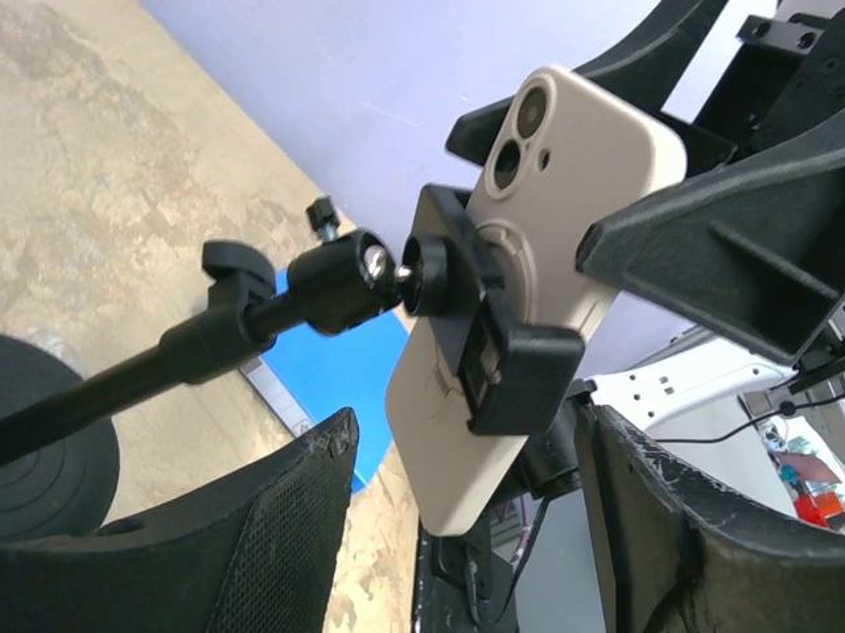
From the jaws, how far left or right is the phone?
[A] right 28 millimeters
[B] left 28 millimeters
[A] right 28 millimeters
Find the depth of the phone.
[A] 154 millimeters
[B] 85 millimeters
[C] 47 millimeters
[A] 154 millimeters
